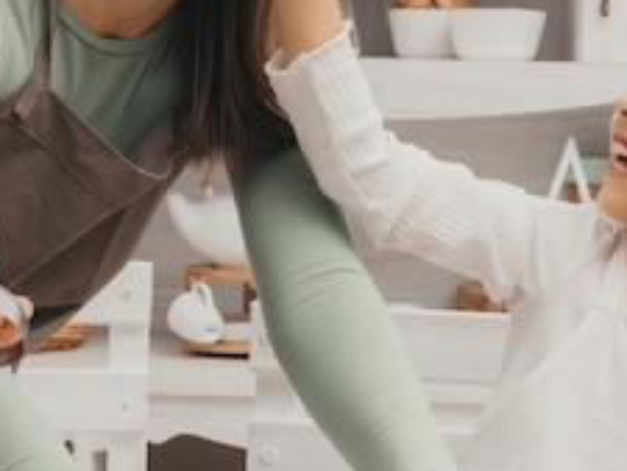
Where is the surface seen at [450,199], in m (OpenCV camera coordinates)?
(0.12, -0.03, 1.50)

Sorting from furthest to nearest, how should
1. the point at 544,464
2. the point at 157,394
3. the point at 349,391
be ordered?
the point at 157,394 → the point at 544,464 → the point at 349,391

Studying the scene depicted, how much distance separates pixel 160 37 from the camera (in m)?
1.30

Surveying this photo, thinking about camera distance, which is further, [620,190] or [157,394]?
[157,394]

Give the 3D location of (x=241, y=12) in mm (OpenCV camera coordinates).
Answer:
(-56, -173, 1309)

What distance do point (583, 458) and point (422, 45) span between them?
5.04ft

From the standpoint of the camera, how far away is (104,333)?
9.57ft

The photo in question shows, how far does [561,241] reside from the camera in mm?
1514

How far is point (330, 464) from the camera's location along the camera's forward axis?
87.3 inches

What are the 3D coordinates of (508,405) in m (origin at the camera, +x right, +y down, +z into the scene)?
(0.17, 0.14, 1.45)

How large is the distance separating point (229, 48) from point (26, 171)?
18 cm

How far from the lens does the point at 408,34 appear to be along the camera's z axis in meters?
2.85

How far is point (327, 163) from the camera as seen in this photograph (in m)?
1.34

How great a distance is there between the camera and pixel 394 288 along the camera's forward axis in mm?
3255

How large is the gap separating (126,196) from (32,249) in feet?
0.33

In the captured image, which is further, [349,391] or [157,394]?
[157,394]

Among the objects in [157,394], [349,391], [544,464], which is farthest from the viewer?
[157,394]

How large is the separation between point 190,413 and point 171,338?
1.19 ft

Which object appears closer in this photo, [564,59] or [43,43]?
[43,43]

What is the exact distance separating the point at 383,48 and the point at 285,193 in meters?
1.68

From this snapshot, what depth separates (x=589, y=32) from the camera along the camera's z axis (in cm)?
277

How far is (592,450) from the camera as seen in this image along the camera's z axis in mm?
1401

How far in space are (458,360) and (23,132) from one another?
997mm
